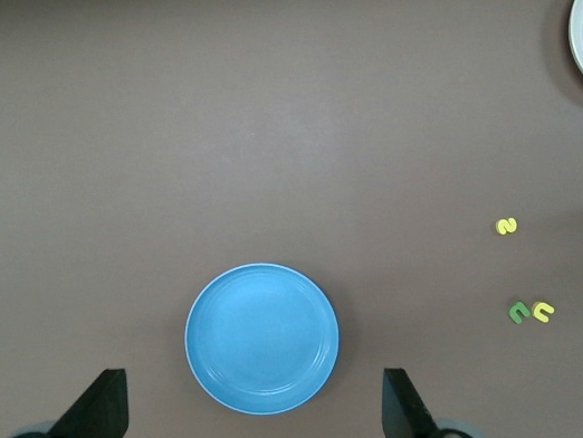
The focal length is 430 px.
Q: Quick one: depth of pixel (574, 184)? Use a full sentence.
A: Looking through the camera, pixel (574, 184) is about 22.9in away.
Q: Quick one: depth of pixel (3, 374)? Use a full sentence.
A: Looking through the camera, pixel (3, 374) is about 22.6in away.
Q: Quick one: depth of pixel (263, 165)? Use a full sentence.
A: Looking through the camera, pixel (263, 165) is about 22.5in away.
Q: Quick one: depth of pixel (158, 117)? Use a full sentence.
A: Looking through the camera, pixel (158, 117) is about 22.3in away.
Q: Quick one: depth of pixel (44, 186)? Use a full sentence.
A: Looking through the camera, pixel (44, 186) is about 22.2in away.
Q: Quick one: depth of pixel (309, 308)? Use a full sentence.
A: Looking through the camera, pixel (309, 308) is about 22.6in away.
